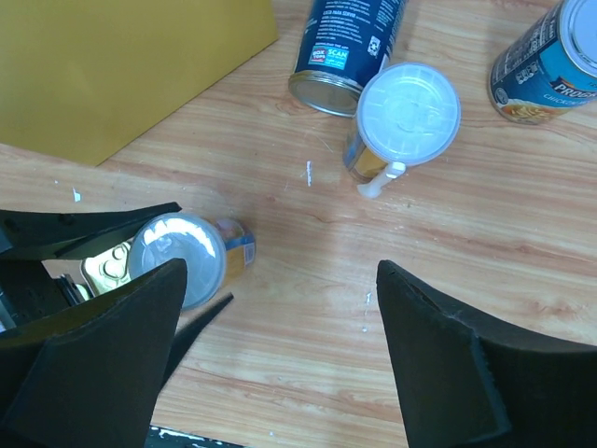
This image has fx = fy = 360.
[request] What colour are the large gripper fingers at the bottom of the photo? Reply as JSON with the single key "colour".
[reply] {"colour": "black"}
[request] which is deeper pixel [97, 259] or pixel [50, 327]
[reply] pixel [97, 259]
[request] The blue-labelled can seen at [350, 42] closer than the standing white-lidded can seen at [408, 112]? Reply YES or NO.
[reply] NO
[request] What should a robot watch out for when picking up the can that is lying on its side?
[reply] It could roll away
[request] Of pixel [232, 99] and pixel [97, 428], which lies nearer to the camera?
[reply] pixel [97, 428]
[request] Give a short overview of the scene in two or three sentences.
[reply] Several food containers, including cans and tubs with pale lids, are spread over a wood-grain surface. A plain yellowish-brown panel or box covers the top left corner. Dark gripper parts reach in from the left and the bottom.
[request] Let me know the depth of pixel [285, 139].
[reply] roughly 38.0 cm
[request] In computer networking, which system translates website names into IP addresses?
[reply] The Domain Name System (DNS)
